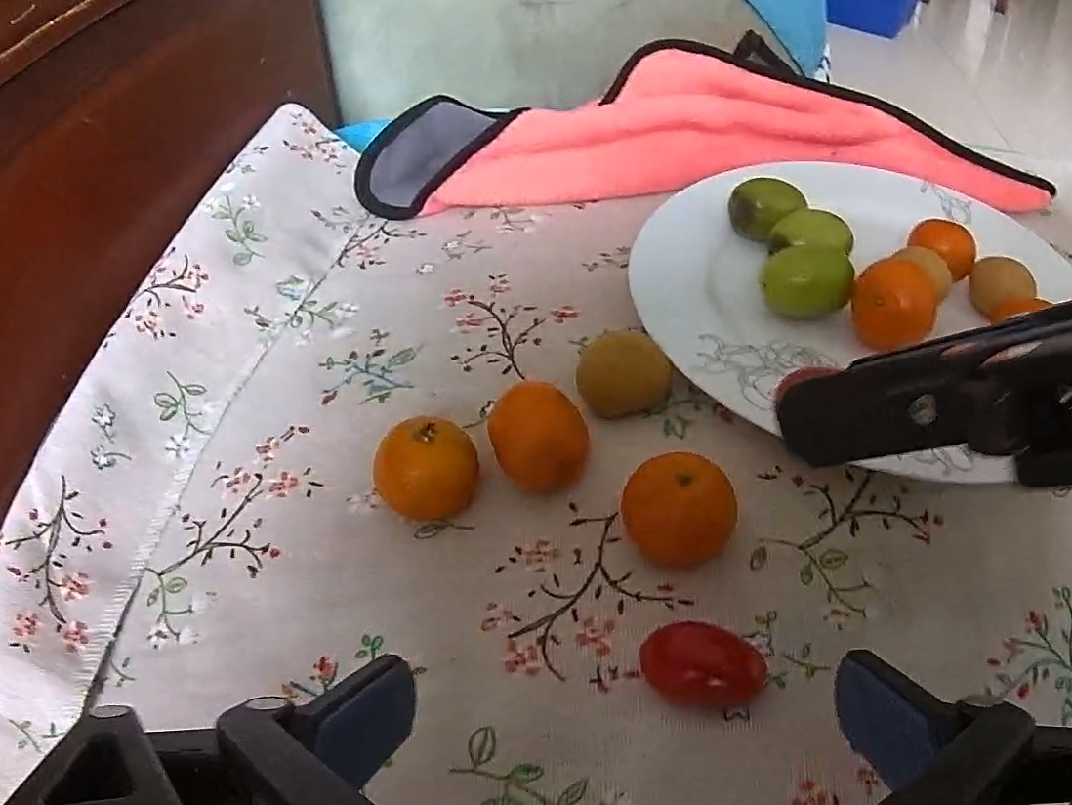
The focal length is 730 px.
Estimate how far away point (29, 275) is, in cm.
18.5
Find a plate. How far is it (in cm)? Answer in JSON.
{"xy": [695, 289], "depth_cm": 27.1}
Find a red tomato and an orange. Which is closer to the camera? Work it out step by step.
Red tomato: at (695, 664), depth ≈ 17.0 cm
Orange: at (679, 501), depth ≈ 19.1 cm
Depths: 17.0 < 19.1
Closer: red tomato
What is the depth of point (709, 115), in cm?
32.9
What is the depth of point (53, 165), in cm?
18.4
